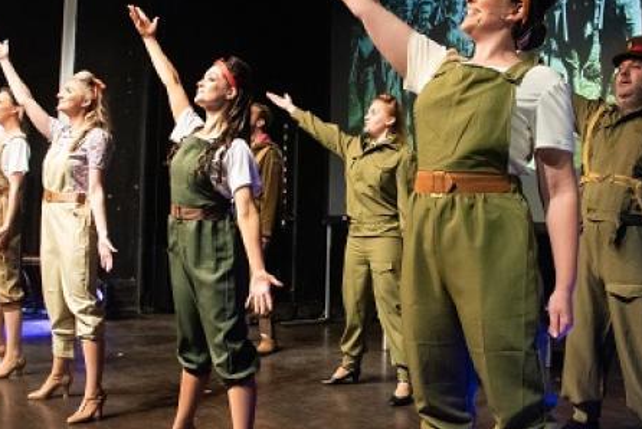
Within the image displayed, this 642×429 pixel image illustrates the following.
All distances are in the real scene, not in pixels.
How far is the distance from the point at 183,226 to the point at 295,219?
4.87m

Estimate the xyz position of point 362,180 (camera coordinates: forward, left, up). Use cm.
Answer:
(462, -23, 19)

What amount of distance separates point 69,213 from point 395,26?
88.3 inches

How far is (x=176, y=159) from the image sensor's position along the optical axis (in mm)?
2990

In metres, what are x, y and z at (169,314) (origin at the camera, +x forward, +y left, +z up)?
(8.09, 1.52, -1.00)

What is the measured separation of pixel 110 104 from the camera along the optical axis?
8294 mm

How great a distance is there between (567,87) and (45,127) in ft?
10.9

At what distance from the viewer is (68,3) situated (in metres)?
8.24

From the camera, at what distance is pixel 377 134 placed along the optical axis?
4.56m

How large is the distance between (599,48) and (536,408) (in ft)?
13.9

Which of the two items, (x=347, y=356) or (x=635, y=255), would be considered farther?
(x=347, y=356)

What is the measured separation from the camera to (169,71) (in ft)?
10.9

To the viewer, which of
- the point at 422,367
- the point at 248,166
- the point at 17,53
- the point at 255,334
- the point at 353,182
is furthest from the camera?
the point at 17,53

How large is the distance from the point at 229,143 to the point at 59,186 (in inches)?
51.5

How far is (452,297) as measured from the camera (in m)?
1.95

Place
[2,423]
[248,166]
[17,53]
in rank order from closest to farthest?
1. [248,166]
2. [2,423]
3. [17,53]

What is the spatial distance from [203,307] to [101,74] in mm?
5908

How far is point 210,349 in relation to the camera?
2905 mm

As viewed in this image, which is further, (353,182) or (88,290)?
(353,182)

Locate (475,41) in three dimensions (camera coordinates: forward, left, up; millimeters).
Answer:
(2059, -393, 440)

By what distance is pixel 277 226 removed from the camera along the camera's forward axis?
26.9 ft

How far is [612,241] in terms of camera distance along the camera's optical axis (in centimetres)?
334

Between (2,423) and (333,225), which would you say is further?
(333,225)
